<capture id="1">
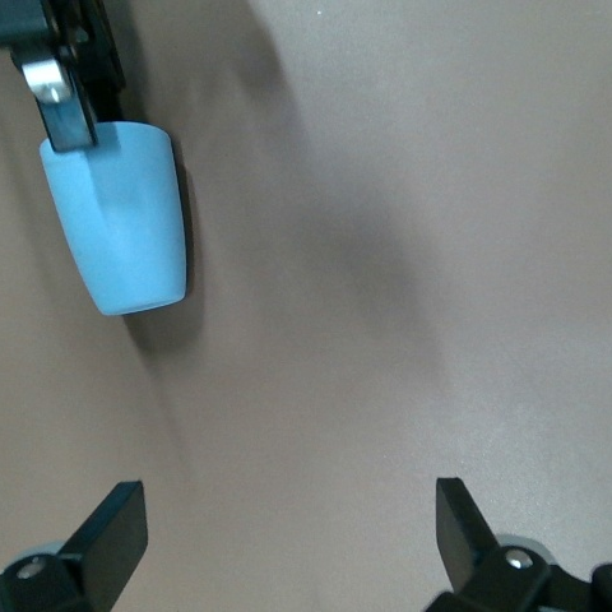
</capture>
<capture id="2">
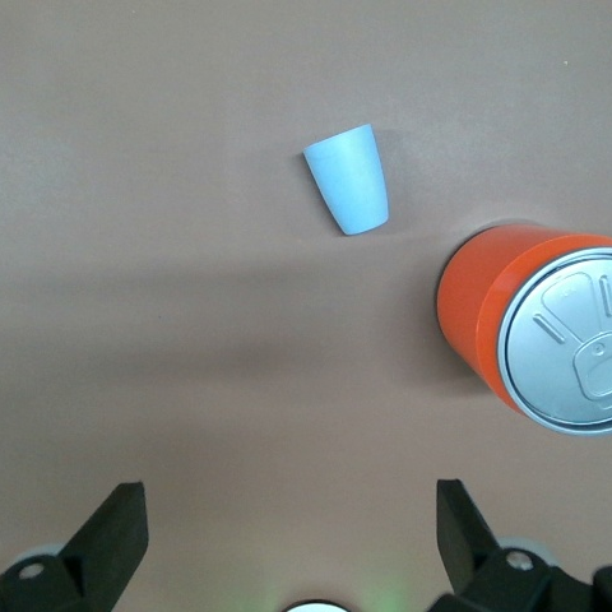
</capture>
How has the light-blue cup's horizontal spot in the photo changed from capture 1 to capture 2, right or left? right
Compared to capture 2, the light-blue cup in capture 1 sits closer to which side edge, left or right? left
